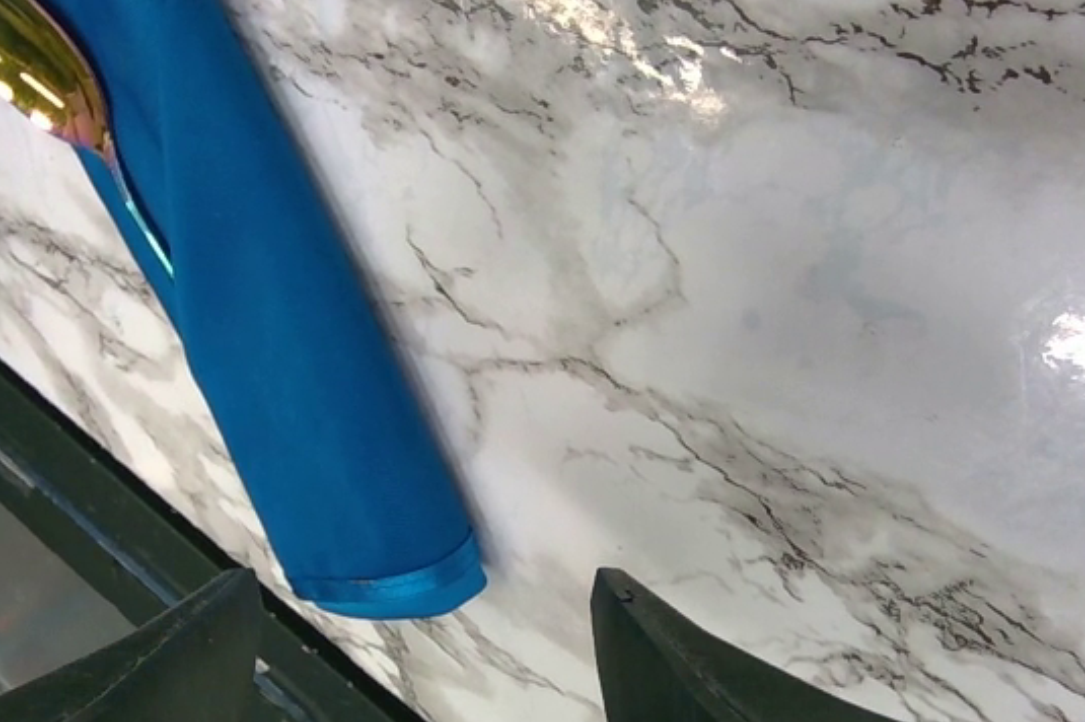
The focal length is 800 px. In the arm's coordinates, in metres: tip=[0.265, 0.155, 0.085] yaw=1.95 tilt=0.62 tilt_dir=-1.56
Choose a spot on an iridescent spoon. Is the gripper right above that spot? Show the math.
Iridescent spoon: pixel (7, 37)
Where the gripper would land: (590, 411)
Offset right in the picture ≈ -0.163 m
Offset up in the picture ≈ 0.074 m
Picture right, in the arm's axes = (cos(yaw), sin(yaw)) = (cos(1.95), sin(1.95)) = (-0.370, 0.929)
Picture up, in the arm's axes = (-sin(yaw), cos(yaw)) = (-0.929, -0.370)
Move = offset right * picture right + offset up * picture up = -0.163 * (-0.370, 0.929) + 0.074 * (-0.929, -0.370) = (-0.008, -0.179) m
New position = tip + move = (0.265, 0.155) + (-0.008, -0.179) = (0.257, -0.024) m
Length of the move = sqrt((-0.008)^2 + (-0.179)^2) = 0.179 m
Lined up (within 0.02 m)? 0.179 >= 0.02, so no
